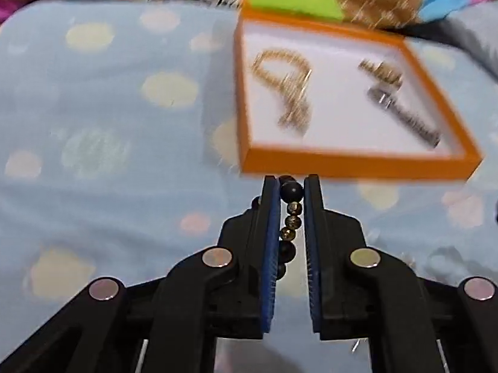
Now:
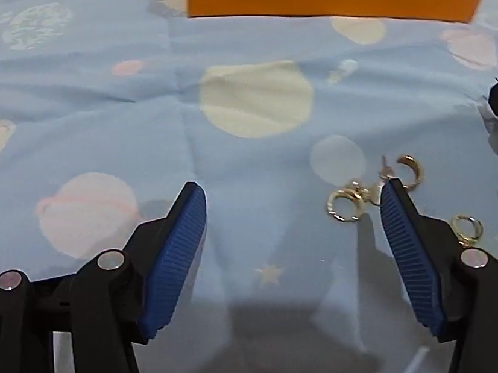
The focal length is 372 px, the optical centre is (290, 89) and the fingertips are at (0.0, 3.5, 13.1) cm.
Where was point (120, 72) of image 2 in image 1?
[186, 226]
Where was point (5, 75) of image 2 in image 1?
[70, 206]
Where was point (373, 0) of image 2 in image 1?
[392, 170]
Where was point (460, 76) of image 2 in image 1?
[453, 238]
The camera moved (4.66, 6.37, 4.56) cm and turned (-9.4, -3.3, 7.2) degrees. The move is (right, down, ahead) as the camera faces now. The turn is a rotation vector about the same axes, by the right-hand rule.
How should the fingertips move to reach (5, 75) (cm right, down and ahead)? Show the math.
In image 1: (70, 206)
Lens distortion: too large to triangulate
Depth ≈ 16.6 cm
Right of the camera ≈ -16.3 cm
Down from the camera ≈ -0.8 cm
Offset = (right, down, depth) − fingertips = (-16.3, -0.8, 16.6) − (0.0, 3.5, 13.1) = (-16.3, -4.3, 3.5) cm
Is that point where the fingertips would close? no
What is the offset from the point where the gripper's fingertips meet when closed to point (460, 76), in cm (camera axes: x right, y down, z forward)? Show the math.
In image 1: (453, 238)
Lens distortion: too large to triangulate
Depth ≈ 20.9 cm
Right of the camera ≈ 10.3 cm
Down from the camera ≈ -0.8 cm
Offset = (right, down, depth) − fingertips = (10.3, -0.8, 20.9) − (0.0, 3.5, 13.1) = (10.3, -4.3, 7.8) cm
Is that point where the fingertips would close? no
